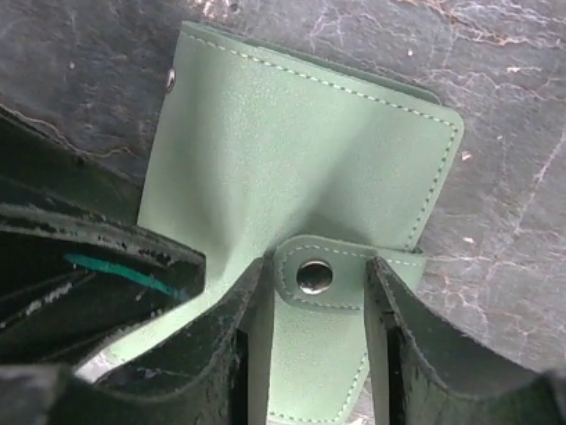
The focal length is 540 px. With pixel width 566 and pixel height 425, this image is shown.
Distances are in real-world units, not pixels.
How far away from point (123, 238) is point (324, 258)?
2.32 inches

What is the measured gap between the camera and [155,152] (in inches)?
6.02

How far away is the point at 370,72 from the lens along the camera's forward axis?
15.1 cm

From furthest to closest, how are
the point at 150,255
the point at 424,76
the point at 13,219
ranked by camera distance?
the point at 424,76
the point at 150,255
the point at 13,219

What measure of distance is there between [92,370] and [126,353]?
0.017 m

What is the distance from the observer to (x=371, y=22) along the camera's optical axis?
0.484ft

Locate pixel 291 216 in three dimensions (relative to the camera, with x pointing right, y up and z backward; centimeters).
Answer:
(0.3, -0.1, -15.2)

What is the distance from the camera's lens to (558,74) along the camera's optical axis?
146 millimetres

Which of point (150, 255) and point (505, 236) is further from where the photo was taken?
point (505, 236)

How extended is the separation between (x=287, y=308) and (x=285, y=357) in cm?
1.7

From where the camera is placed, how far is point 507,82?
5.83 inches

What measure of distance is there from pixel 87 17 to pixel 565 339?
17.5 cm

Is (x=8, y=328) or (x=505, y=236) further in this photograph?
(x=505, y=236)

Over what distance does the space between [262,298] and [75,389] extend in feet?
0.266

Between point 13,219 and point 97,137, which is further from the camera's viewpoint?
point 97,137

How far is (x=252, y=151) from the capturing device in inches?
5.77

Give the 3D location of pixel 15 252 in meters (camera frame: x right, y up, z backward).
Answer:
(-0.048, -0.007, -0.102)

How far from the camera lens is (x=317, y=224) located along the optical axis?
0.152 metres

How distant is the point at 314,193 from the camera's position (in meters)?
0.149

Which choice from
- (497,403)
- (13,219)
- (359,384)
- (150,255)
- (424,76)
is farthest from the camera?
(359,384)

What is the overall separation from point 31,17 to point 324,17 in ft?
0.271

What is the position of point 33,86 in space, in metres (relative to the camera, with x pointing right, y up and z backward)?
(-0.072, 0.037, -0.163)

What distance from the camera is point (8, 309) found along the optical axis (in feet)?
0.350
